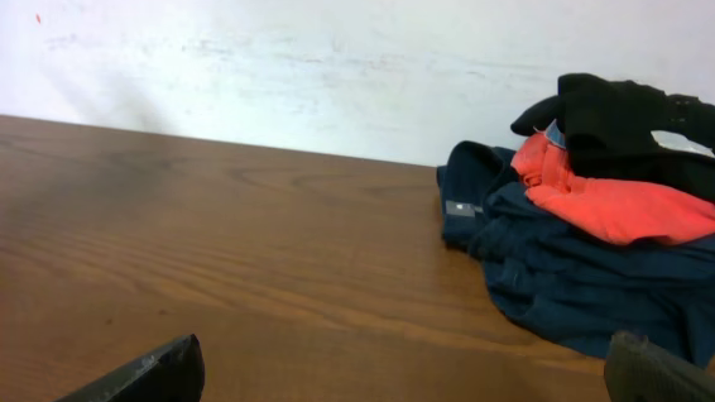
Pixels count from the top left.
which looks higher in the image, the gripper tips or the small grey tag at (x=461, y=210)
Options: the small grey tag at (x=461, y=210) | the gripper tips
the small grey tag at (x=461, y=210)
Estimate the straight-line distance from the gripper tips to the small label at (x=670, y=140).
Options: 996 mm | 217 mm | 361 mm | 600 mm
361 mm
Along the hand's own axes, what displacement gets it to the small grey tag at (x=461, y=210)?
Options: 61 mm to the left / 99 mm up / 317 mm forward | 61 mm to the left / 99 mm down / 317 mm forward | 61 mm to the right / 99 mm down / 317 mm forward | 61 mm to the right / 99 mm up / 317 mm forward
61 mm to the right / 99 mm down / 317 mm forward
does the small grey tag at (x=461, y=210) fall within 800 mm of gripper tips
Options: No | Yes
Yes
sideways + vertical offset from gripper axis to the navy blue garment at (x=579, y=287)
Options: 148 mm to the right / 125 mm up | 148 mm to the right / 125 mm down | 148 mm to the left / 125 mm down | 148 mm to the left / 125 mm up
148 mm to the right / 125 mm down
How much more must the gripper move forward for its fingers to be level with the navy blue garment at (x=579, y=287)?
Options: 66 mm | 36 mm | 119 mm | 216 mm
216 mm
